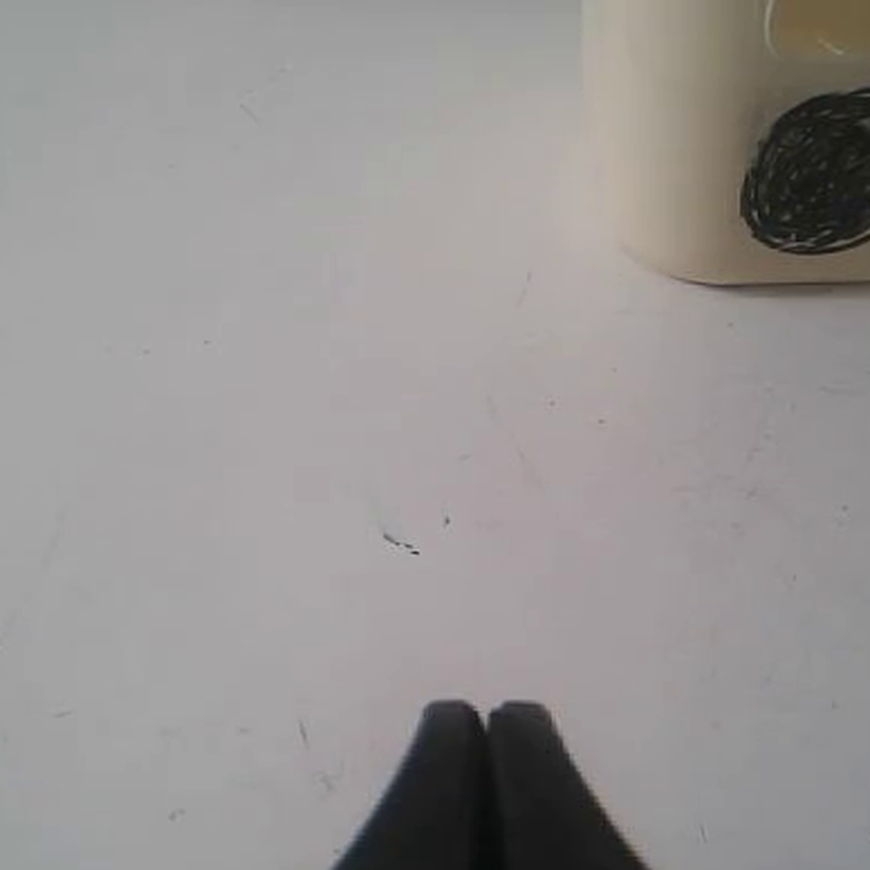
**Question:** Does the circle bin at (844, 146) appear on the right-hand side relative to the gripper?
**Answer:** yes

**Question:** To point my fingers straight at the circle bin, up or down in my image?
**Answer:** up

